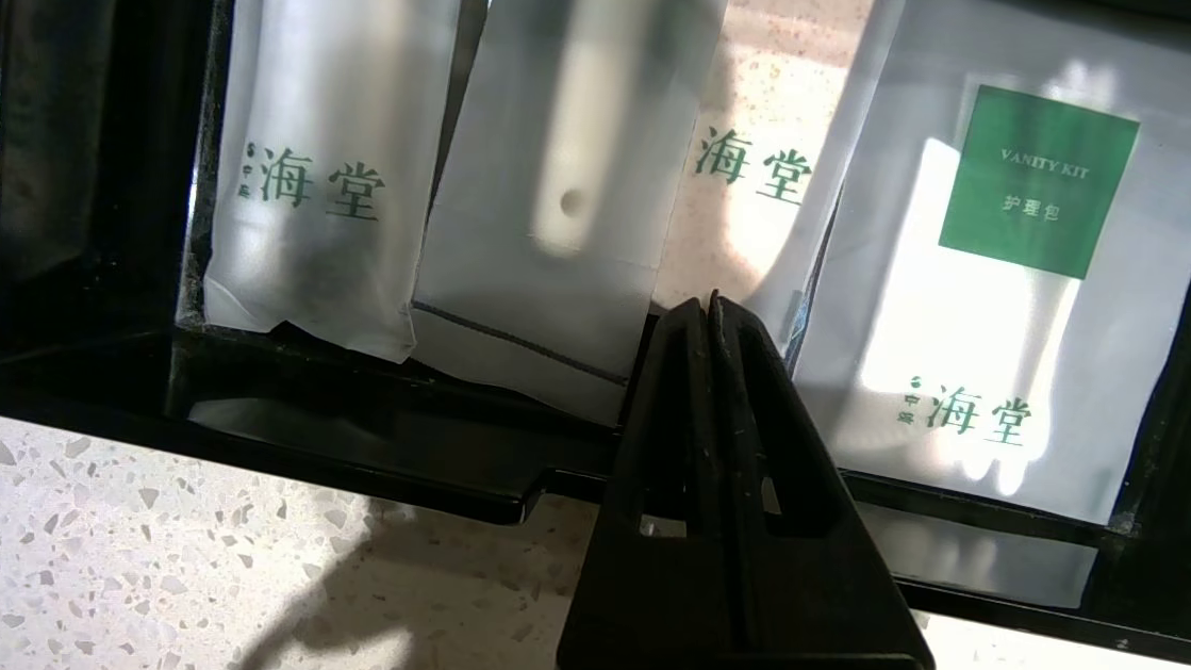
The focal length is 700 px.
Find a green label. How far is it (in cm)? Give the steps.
Location: (1038, 180)
Edge pixels: (1018, 264), (1059, 101)
Span in pixels = sqrt((1059 - 1018)**2 + (264 - 101)**2) = 168 px
True span ~ 2.8 cm
Depth = focal length * true span / span in pixels = 700 * 2.8 / 168 = 11.7 cm
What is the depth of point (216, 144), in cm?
12.7
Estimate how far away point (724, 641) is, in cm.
6.9
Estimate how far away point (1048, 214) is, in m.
0.12
